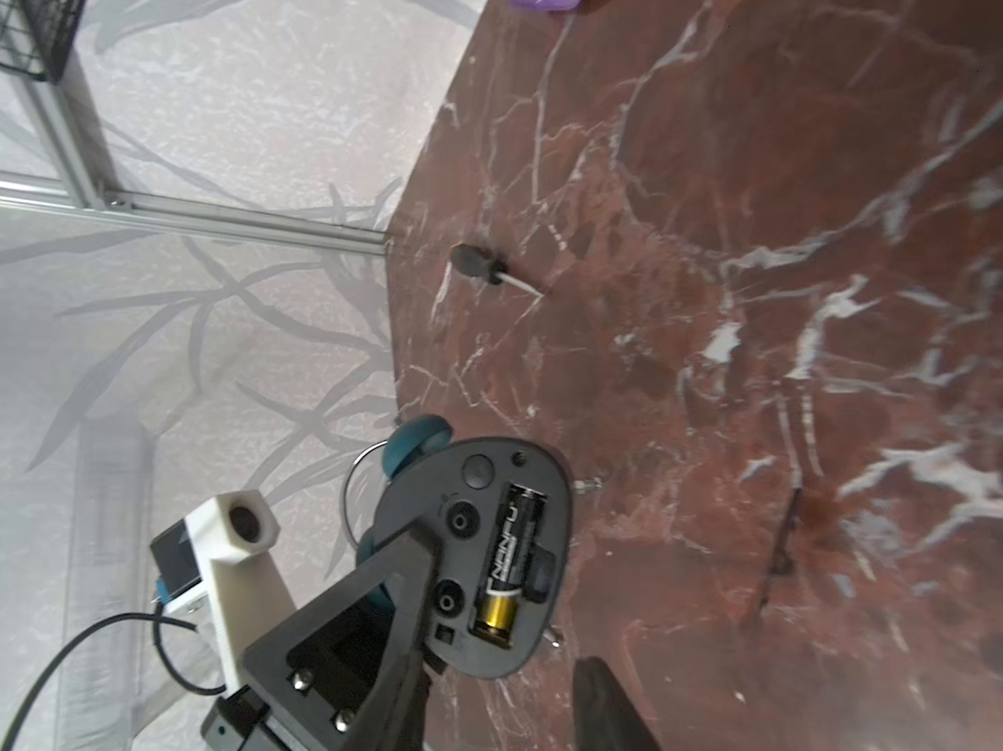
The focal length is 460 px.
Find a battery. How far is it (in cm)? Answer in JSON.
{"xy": [520, 513], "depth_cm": 17.4}
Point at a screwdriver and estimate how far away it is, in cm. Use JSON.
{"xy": [475, 262], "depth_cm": 41.7}
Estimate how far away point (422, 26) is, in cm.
48.0
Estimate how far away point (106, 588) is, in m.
0.572
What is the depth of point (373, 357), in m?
0.785
